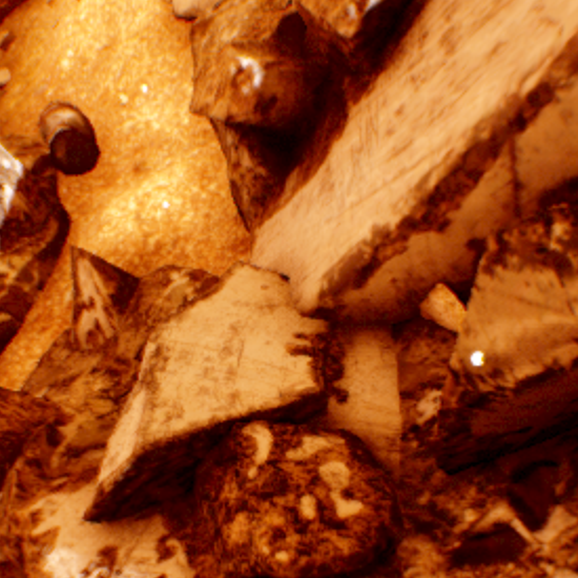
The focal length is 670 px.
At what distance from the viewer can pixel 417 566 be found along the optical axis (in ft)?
10.2

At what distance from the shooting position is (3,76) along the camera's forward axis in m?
10.3

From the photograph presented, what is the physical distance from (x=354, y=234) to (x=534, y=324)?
1507mm

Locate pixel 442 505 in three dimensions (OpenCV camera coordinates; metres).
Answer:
(0.76, 1.09, 3.27)

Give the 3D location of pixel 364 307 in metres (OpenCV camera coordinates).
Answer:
(0.45, 0.14, 4.14)

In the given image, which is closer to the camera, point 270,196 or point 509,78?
point 509,78

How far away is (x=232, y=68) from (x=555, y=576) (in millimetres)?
3852

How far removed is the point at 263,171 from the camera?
5.73 metres

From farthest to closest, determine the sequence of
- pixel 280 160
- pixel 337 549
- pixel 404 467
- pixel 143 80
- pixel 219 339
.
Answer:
pixel 143 80 > pixel 280 160 > pixel 219 339 > pixel 404 467 > pixel 337 549

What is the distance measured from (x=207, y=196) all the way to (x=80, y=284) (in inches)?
66.4

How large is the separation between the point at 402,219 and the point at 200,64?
145 inches

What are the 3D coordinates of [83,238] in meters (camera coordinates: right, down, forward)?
(-2.08, -0.46, 6.80)

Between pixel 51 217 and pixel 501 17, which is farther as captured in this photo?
pixel 51 217

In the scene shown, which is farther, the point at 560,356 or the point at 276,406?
the point at 276,406

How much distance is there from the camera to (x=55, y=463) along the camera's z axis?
4547mm

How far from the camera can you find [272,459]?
339cm

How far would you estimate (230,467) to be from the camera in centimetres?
346

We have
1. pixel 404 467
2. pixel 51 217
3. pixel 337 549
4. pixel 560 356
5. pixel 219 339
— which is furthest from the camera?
pixel 51 217

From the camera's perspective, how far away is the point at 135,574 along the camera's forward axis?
3.28 metres

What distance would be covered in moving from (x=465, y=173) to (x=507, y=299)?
3.00 feet

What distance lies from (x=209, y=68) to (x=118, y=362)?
2488 mm

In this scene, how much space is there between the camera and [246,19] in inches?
267

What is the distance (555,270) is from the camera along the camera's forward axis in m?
2.67
